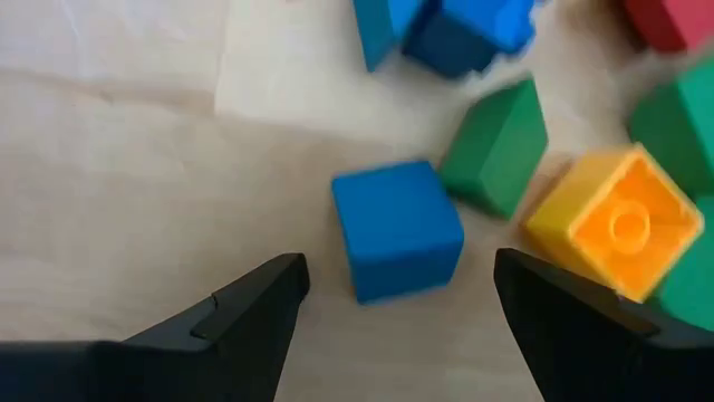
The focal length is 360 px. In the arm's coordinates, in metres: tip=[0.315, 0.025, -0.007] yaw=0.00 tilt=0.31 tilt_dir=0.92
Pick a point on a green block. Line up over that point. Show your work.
Green block: pixel (495, 145)
Going straight down, the gripper lands at: (393, 267)
Error right in the image ≈ 0.022 m
Error up in the image ≈ 0.035 m
Image right, in the arm's axes = (cos(yaw), sin(yaw)) = (cos(0.00), sin(0.00)) = (1.000, 0.000)
Image up, in the arm's axes = (-sin(yaw), cos(yaw)) = (0.000, 1.000)
Move = error right × image right + error up × image up = 0.022 × (1.000, 0.000) + 0.035 × (0.000, 1.000) = (0.022, 0.035) m
Target = tip + move = (0.315, 0.025) + (0.022, 0.035) = (0.337, 0.060) m
Length of the move = √(0.022² + 0.035²) = 0.041 m
Lined up to begin with (within 0.02 m)? 0.041 ≥ 0.02, so no
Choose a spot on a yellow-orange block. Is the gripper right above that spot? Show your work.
Yellow-orange block: pixel (610, 225)
Going straight down, the gripper lands at: (393, 267)
Error right in the image ≈ 0.057 m
Error up in the image ≈ 0.014 m
Image right, in the arm's axes = (cos(yaw), sin(yaw)) = (cos(0.00), sin(0.00)) = (1.000, 0.000)
Image up, in the arm's axes = (-sin(yaw), cos(yaw)) = (0.000, 1.000)
Move = error right × image right + error up × image up = 0.057 × (1.000, 0.000) + 0.014 × (0.000, 1.000) = (0.057, 0.014) m
Target = tip + move = (0.315, 0.025) + (0.057, 0.014) = (0.372, 0.039) m
Length of the move = √(0.057² + 0.014²) = 0.059 m
Lined up (within 0.02 m)? 0.059 ≥ 0.02, so no
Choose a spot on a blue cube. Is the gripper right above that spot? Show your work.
Blue cube: pixel (397, 229)
Going straight down, the gripper lands at: (393, 267)
Error right in the image ≈ -0.002 m
Error up in the image ≈ 0.013 m
Image right, in the arm's axes = (cos(yaw), sin(yaw)) = (cos(0.00), sin(0.00)) = (1.000, 0.000)
Image up, in the arm's axes = (-sin(yaw), cos(yaw)) = (0.000, 1.000)
Move = error right × image right + error up × image up = -0.002 × (1.000, 0.000) + 0.013 × (0.000, 1.000) = (-0.002, 0.013) m
Target = tip + move = (0.315, 0.025) + (-0.002, 0.013) = (0.313, 0.038) m
Length of the move = √((-0.002)² + 0.013²) = 0.013 m
Lined up (within 0.02 m)? 0.013 < 0.02, so yes
